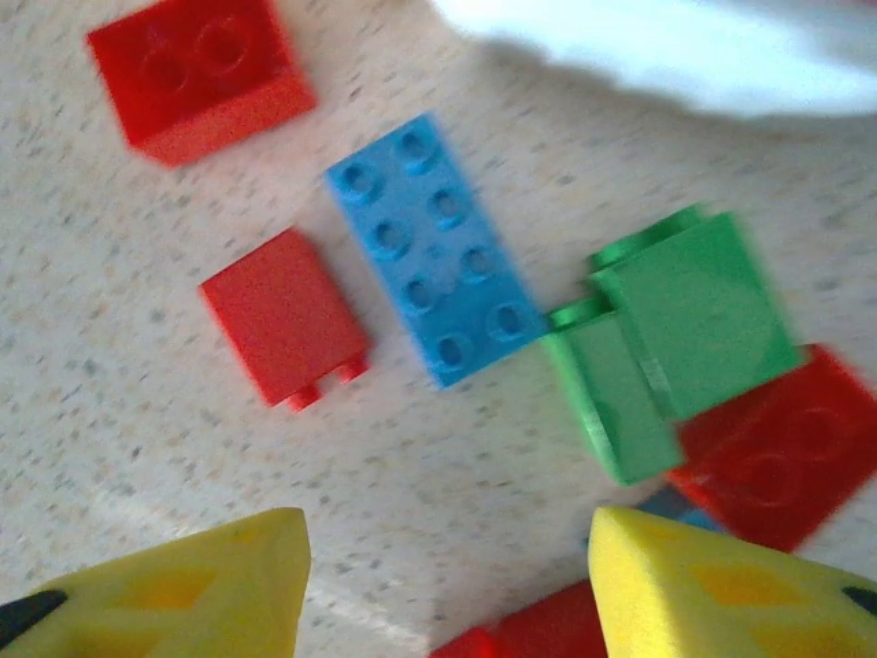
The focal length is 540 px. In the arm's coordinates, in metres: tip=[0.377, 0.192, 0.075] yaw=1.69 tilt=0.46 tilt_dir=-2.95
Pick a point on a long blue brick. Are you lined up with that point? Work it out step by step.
Long blue brick: pixel (436, 254)
Going straight down, the gripper lands at: (455, 454)
Offset right in the image ≈ -0.004 m
Offset up in the image ≈ 0.055 m
Image right, in the arm's axes = (cos(yaw), sin(yaw)) = (cos(1.69), sin(1.69)) = (-0.119, 0.993)
Image up, in the arm's axes = (-sin(yaw), cos(yaw)) = (-0.993, -0.119)
Move = offset right × image right + offset up × image up = -0.004 × (-0.119, 0.993) + 0.055 × (-0.993, -0.119) = (-0.054, -0.011) m
Target = tip + move = (0.377, 0.192) + (-0.054, -0.011) = (0.323, 0.181) m
Length of the move = √((-0.054)² + (-0.011)²) = 0.055 m
Lined up (within 0.02 m)? 0.055 ≥ 0.02, so no
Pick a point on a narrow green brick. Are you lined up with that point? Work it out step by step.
Narrow green brick: pixel (628, 435)
Going straight down, the gripper lands at: (455, 454)
Offset right in the image ≈ 0.040 m
Offset up in the image ≈ 0.012 m
Image right, in the arm's axes = (cos(yaw), sin(yaw)) = (cos(1.69), sin(1.69)) = (-0.119, 0.993)
Image up, in the arm's axes = (-sin(yaw), cos(yaw)) = (-0.993, -0.119)
Move = offset right × image right + offset up × image up = 0.040 × (-0.119, 0.993) + 0.012 × (-0.993, -0.119) = (-0.017, 0.038) m
Target = tip + move = (0.377, 0.192) + (-0.017, 0.038) = (0.360, 0.230) m
Length of the move = √((-0.017)² + 0.038²) = 0.042 m
Lined up (within 0.02 m)? 0.042 ≥ 0.02, so no
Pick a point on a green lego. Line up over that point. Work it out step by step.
Green lego: pixel (705, 329)
Going straight down, the gripper lands at: (455, 454)
Offset right in the image ≈ 0.057 m
Offset up in the image ≈ 0.036 m
Image right, in the arm's axes = (cos(yaw), sin(yaw)) = (cos(1.69), sin(1.69)) = (-0.119, 0.993)
Image up, in the arm's axes = (-sin(yaw), cos(yaw)) = (-0.993, -0.119)
Move = offset right × image right + offset up × image up = 0.057 × (-0.119, 0.993) + 0.036 × (-0.993, -0.119) = (-0.043, 0.052) m
Target = tip + move = (0.377, 0.192) + (-0.043, 0.052) = (0.334, 0.244) m
Length of the move = √((-0.043)² + 0.052²) = 0.067 m
Lined up before the move (within 0.02 m)? 0.067 ≥ 0.02, so no
